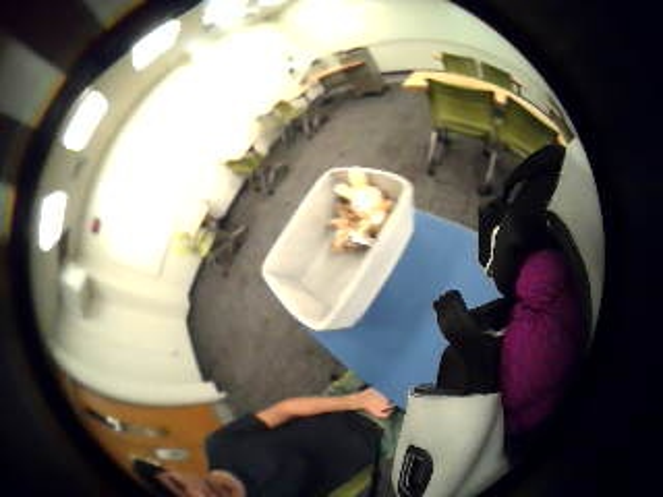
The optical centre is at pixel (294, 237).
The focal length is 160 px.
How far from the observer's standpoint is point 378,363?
11.37 inches

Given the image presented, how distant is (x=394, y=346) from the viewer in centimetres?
28.8

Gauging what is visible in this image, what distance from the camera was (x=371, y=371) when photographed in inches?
11.25

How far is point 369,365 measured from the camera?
296mm

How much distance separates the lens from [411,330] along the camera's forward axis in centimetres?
28.6

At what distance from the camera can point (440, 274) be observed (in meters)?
0.299

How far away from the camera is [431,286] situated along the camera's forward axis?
11.81 inches
